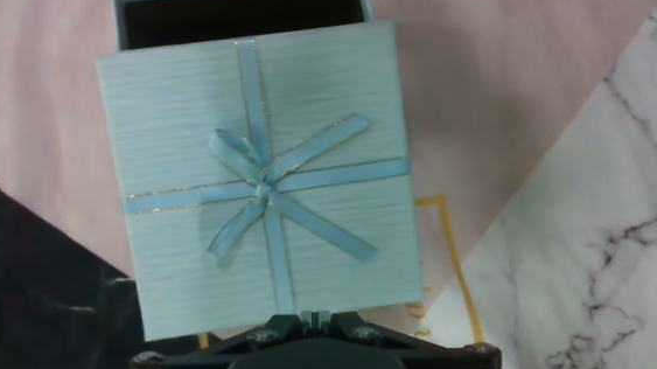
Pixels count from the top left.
(1) Which one's nearer, pixel x=123, y=255 or pixel x=337, y=159? Reply in plain English.
Solution: Weighing pixel x=123, y=255 against pixel x=337, y=159 for camera distance, the nearer is pixel x=337, y=159.
(2) Does the gap between the lens and the casing at x=259, y=180 exceed 26 in?
Solution: No.
(3) distance from the casing at x=259, y=180 to pixel x=104, y=89, in inches? Reply in plain English.
Solution: The Euclidean distance from the casing at x=259, y=180 to pixel x=104, y=89 measures 3.5 in.
(4) Pixel x=104, y=89 and pixel x=501, y=264: which is further from the camera? Reply in plain English.
Solution: Between pixel x=104, y=89 and pixel x=501, y=264, the object deeper in the scene is pixel x=501, y=264.
(5) Taking 10 in as the threshold, is pixel x=614, y=152 beyond it from the camera?
Solution: Yes.
